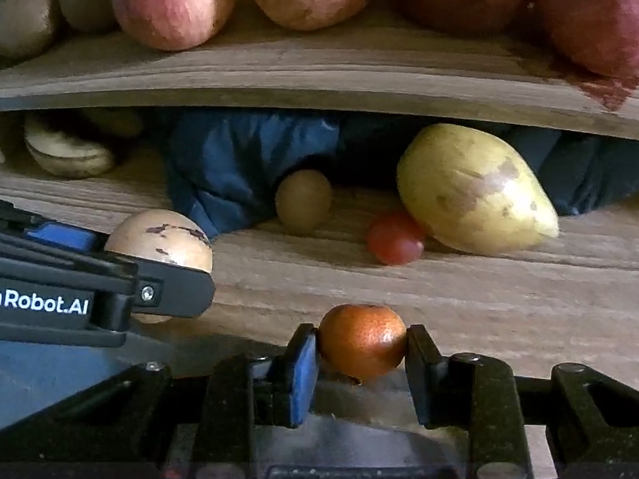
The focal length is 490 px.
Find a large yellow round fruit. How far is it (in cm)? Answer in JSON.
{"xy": [468, 186], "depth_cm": 17.7}
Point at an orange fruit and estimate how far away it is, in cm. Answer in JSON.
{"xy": [361, 340], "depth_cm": 13.0}
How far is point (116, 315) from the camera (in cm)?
14.4
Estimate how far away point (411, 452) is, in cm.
16.7
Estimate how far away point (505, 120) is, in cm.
18.7
